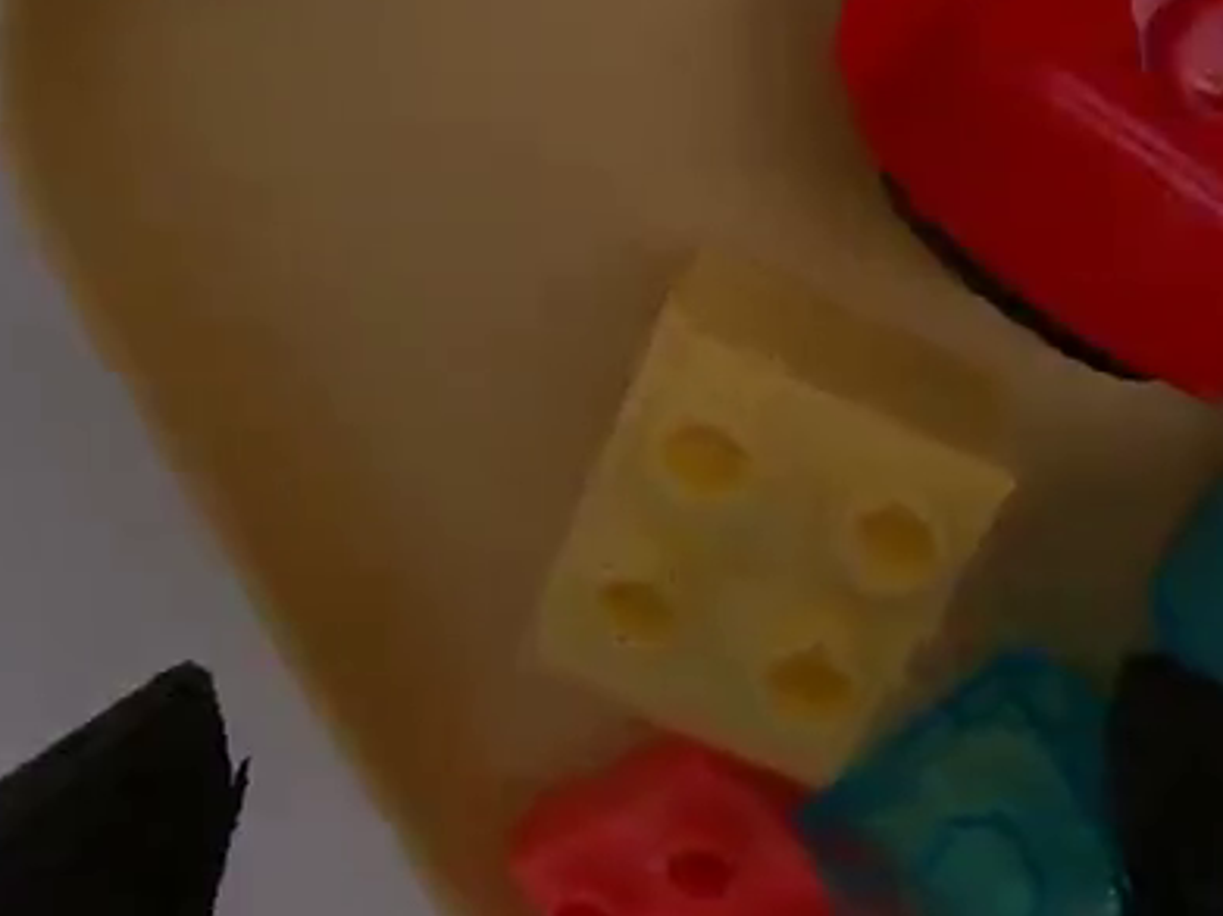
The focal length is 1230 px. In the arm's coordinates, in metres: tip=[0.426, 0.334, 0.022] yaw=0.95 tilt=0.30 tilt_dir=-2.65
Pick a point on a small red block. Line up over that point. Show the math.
Small red block: at (686, 883)
Where the gripper would land: (728, 593)
Error right in the picture ≈ -0.006 m
Error up in the picture ≈ -0.042 m
Picture right, in the arm's axes = (cos(yaw), sin(yaw)) = (cos(0.95), sin(0.95)) = (0.582, 0.813)
Picture up, in the arm's axes = (-sin(yaw), cos(yaw)) = (-0.813, 0.582)
Move = error right · picture right + error up · picture up = -0.006 · (0.582, 0.813) + (-0.042) · (-0.813, 0.582) = (0.031, -0.029) m
Target = tip + move = (0.426, 0.334) + (0.031, -0.029) = (0.457, 0.305) m
Distance to move = √(0.031² + (-0.029)²) = 0.042 m
Lined up already (within 0.02 m)? 0.042 ≥ 0.02, so no
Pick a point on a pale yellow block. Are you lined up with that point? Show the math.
Pale yellow block: at (749, 523)
Where the gripper would land: (728, 593)
Error right in the picture ≈ 0.002 m
Error up in the picture ≈ 0.008 m
Picture right, in the arm's axes = (cos(yaw), sin(yaw)) = (cos(0.95), sin(0.95)) = (0.582, 0.813)
Picture up, in the arm's axes = (-sin(yaw), cos(yaw)) = (-0.813, 0.582)
Move = error right · picture right + error up · picture up = 0.002 · (0.582, 0.813) + 0.008 · (-0.813, 0.582) = (-0.005, 0.006) m
Target = tip + move = (0.426, 0.334) + (-0.005, 0.006) = (0.421, 0.340) m
Distance to move = √((-0.005)² + 0.006²) = 0.008 m
Lined up (within 0.02 m)? 0.008 < 0.02, so yes
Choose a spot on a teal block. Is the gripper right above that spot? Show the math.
Teal block: at (983, 833)
Where the gripper would land: (728, 593)
Error right in the picture ≈ 0.025 m
Error up in the picture ≈ -0.029 m
Picture right, in the arm's axes = (cos(yaw), sin(yaw)) = (cos(0.95), sin(0.95)) = (0.582, 0.813)
Picture up, in the arm's axes = (-sin(yaw), cos(yaw)) = (-0.813, 0.582)
Move = error right · picture right + error up · picture up = 0.025 · (0.582, 0.813) + (-0.029) · (-0.813, 0.582) = (0.038, 0.003) m
Target = tip + move = (0.426, 0.334) + (0.038, 0.003) = (0.464, 0.337) m
Distance to move = √(0.038² + 0.003²) = 0.038 m
Lined up (within 0.02 m)? 0.038 ≥ 0.02, so no
